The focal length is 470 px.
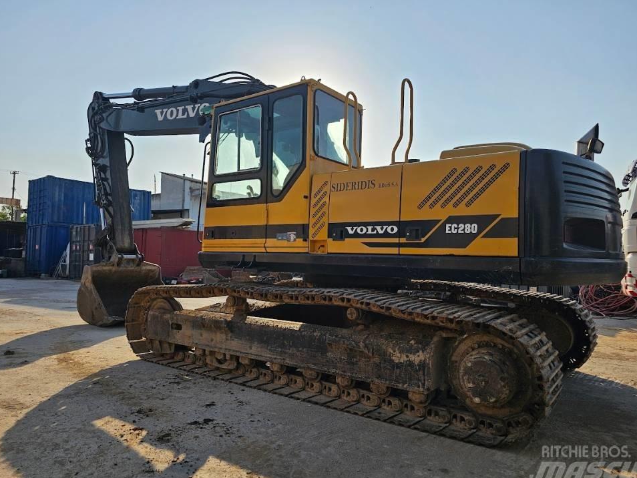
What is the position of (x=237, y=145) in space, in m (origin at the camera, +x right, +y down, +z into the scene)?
(-0.92, -1.07, 5.37)

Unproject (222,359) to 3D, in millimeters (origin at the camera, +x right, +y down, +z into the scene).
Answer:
(-1072, 1339, 5275)

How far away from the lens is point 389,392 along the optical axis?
4047mm

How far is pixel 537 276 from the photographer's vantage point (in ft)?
11.4

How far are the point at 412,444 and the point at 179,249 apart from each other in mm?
17545

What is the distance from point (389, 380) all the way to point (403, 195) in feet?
5.22

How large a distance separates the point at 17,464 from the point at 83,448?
39cm

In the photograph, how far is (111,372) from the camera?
533 cm

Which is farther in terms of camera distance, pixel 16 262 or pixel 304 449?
pixel 16 262

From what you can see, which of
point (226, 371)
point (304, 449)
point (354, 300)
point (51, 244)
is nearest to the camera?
point (304, 449)

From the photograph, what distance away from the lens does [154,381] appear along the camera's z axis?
4971mm

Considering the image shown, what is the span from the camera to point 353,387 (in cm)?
423

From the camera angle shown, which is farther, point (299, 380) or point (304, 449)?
point (299, 380)

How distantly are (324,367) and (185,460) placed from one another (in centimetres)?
151

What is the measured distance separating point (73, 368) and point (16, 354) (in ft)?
4.14

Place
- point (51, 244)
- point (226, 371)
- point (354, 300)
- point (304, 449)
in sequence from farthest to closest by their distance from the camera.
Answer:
point (51, 244) → point (226, 371) → point (354, 300) → point (304, 449)

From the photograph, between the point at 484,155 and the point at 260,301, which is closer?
the point at 484,155

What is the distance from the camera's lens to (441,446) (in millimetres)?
3395

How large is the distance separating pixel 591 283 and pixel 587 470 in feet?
4.55

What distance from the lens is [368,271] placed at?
14.3 ft

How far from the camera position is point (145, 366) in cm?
558

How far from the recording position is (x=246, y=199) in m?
5.20

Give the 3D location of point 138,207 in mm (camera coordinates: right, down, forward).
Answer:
(-10066, -1746, 26536)
